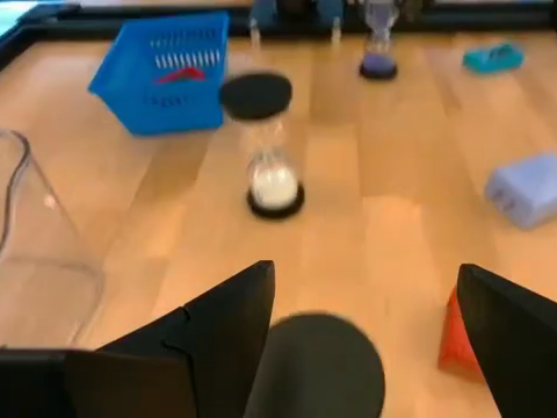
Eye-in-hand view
Q1. What lateral offset do the fingertips have to make up to be aligned with the black-capped sand timer @ column 254, row 93, in centimetres?
A1. My estimate is 5.6 cm left.

Q2. What is the distance between the camera and the black-capped sand timer @ column 254, row 93, in centimetres?
A2. Roughly 23.0 cm.

Q3. wrist camera vertical offset from the gripper axis to the black-capped sand timer @ column 254, row 93
In centimetres, please.
A3. I'd say 4.6 cm up.

